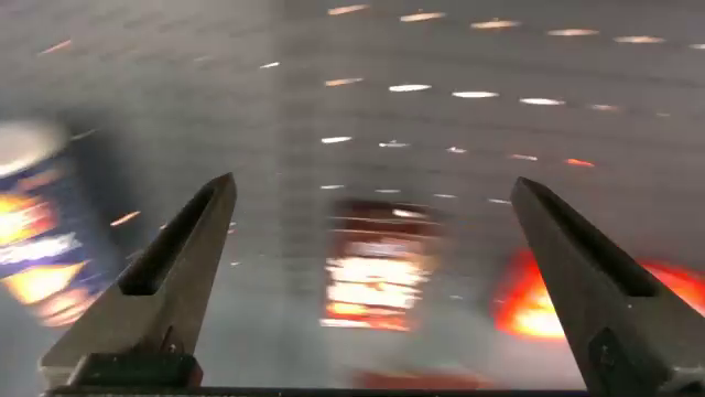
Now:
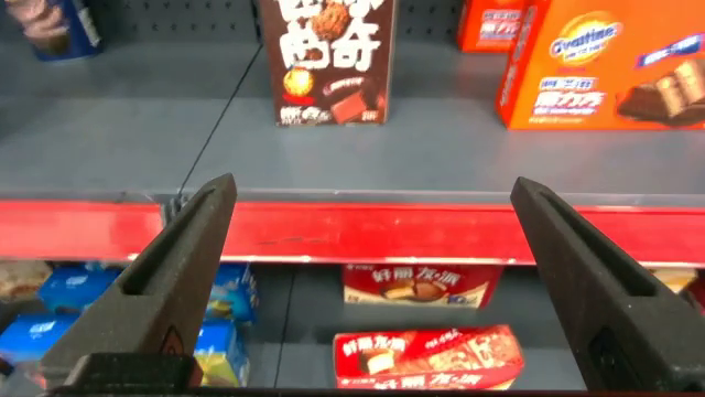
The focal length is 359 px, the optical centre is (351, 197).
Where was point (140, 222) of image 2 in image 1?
out of view
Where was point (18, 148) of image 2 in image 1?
out of view
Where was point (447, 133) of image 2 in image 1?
out of view
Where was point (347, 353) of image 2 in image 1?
out of view
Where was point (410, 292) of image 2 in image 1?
out of view
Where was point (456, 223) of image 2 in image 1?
out of view
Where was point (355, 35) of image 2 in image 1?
out of view
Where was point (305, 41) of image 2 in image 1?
out of view
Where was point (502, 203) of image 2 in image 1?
out of view
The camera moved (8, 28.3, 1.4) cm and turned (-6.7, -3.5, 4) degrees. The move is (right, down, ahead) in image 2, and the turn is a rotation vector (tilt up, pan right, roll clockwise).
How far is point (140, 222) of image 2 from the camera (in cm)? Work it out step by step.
Match in image 1: out of view, so can't triangulate
Depth ~ 24.4 cm
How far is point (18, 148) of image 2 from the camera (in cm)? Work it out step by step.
Match in image 1: out of view, so can't triangulate
Depth ~ 28.2 cm
